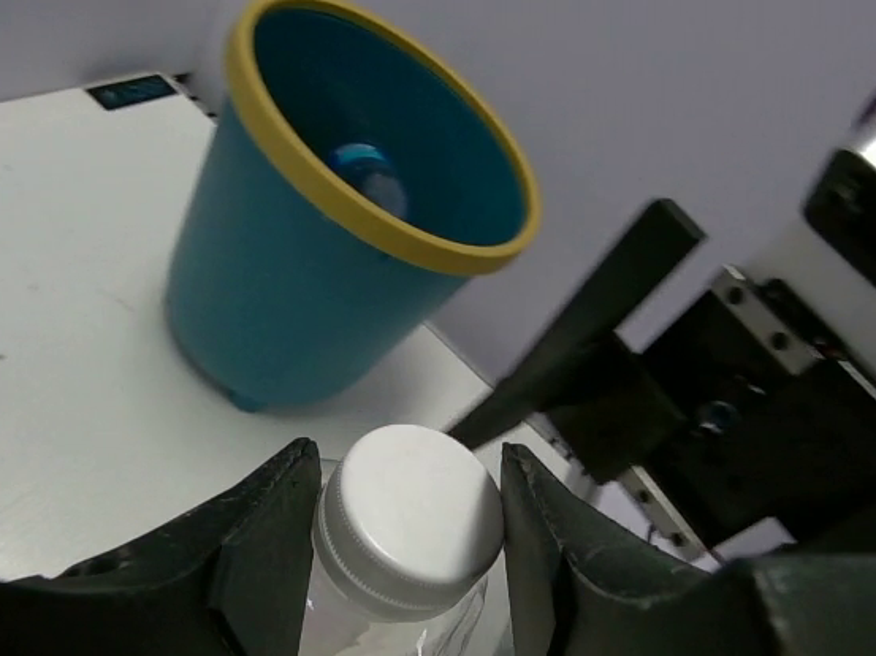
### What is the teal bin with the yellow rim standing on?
A white tabletop

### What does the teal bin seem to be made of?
Plastic

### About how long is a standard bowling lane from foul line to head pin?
About 18 metres (60 feet)

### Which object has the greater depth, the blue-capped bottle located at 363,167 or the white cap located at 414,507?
The blue-capped bottle

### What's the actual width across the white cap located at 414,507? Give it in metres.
0.040 m

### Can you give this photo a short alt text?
A black gripper holds a white-capped container near a teal bin with a yellow rim.

